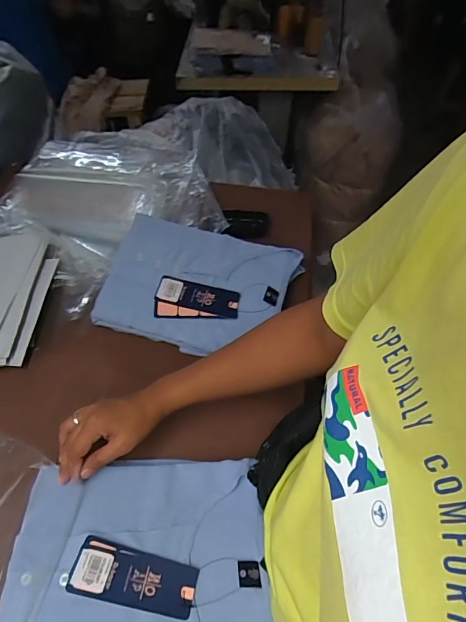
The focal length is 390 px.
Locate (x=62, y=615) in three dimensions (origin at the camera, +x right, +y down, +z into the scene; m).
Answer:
(-0.158, 0.281, 0.323)

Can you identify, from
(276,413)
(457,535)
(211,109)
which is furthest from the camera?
(211,109)

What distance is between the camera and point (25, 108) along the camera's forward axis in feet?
3.08

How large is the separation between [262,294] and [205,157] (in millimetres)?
452

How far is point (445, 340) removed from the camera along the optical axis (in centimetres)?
21.1

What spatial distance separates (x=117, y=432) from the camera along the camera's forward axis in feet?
1.37

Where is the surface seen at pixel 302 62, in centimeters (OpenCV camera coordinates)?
(23.6, -85.1, 150.9)

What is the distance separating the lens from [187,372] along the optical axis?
460mm

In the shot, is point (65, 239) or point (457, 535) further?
point (65, 239)

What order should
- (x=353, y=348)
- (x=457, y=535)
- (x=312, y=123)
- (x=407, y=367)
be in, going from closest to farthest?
(x=457, y=535)
(x=407, y=367)
(x=353, y=348)
(x=312, y=123)

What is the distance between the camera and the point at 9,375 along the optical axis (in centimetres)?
54.0

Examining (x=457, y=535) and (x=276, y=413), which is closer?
(x=457, y=535)

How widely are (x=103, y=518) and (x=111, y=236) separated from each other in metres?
0.49

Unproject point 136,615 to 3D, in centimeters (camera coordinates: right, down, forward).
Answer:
(-9.0, 28.6, 33.3)

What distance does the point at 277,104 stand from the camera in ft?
4.85

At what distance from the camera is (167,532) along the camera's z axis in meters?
0.40

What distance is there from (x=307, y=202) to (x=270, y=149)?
0.679 feet

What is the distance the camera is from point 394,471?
0.675ft

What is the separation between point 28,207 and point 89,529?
1.990 feet

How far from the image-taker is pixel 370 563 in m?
0.19

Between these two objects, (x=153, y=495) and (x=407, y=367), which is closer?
(x=407, y=367)

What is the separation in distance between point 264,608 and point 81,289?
1.706 feet

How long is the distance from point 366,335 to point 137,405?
0.27 m
